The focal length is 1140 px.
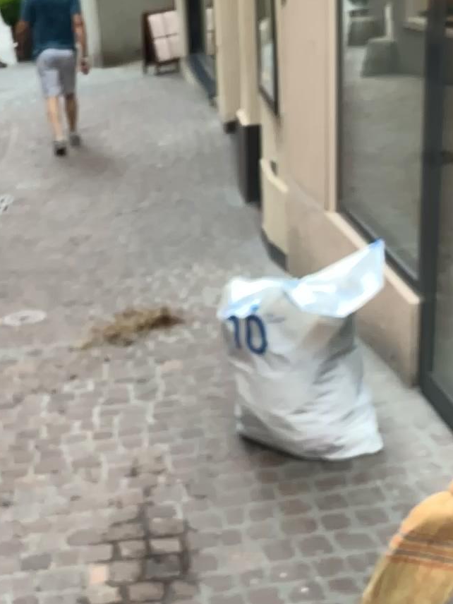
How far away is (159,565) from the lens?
3.05 m

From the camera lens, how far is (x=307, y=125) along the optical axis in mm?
4966

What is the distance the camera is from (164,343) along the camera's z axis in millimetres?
4770

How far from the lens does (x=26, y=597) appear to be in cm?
295

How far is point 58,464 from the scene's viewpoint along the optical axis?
147 inches

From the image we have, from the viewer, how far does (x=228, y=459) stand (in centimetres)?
363

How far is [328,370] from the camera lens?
349 cm

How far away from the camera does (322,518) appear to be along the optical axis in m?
3.22

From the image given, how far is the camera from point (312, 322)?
3.39 m
